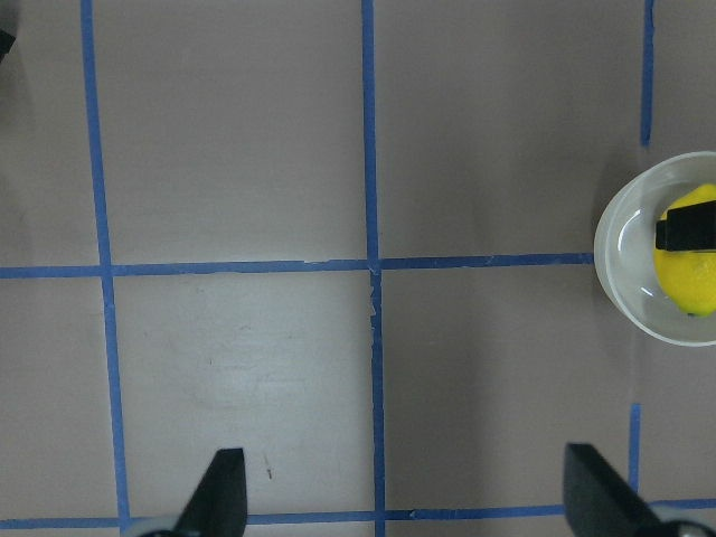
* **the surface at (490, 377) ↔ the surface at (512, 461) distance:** 3 inches
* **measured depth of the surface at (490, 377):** 19 inches
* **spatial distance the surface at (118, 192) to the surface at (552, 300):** 16 inches
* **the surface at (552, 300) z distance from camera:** 19 inches
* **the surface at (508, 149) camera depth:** 18 inches
